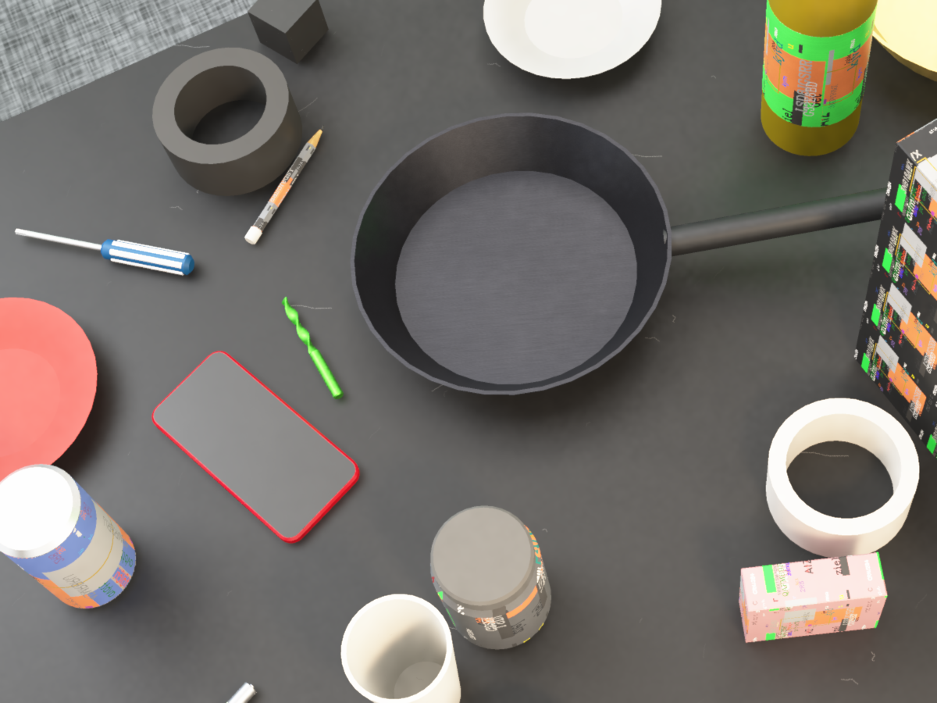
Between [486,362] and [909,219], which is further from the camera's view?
[486,362]

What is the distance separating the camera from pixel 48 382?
3.996 ft

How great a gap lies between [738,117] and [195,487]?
1.674 feet

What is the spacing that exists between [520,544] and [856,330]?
321 millimetres

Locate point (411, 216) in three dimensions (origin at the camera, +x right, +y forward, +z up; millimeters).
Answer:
(-45, 1232, 105)

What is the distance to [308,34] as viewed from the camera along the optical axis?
51.81 inches

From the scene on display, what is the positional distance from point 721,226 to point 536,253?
0.485 feet

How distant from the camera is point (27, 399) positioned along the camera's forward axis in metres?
1.214

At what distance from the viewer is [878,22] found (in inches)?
49.65

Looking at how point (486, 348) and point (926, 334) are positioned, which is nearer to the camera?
point (926, 334)

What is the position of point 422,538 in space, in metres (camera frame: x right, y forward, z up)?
(-0.033, 1.125, -0.134)

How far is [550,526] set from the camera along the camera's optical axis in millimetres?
1116

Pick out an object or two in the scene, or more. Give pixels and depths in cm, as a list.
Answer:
- phone (256, 446): 116.5 cm

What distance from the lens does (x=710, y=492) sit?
1.111 metres

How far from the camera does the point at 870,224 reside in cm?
118.7

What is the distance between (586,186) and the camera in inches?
48.43

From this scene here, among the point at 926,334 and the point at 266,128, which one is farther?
the point at 266,128

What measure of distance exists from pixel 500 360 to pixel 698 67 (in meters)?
0.301
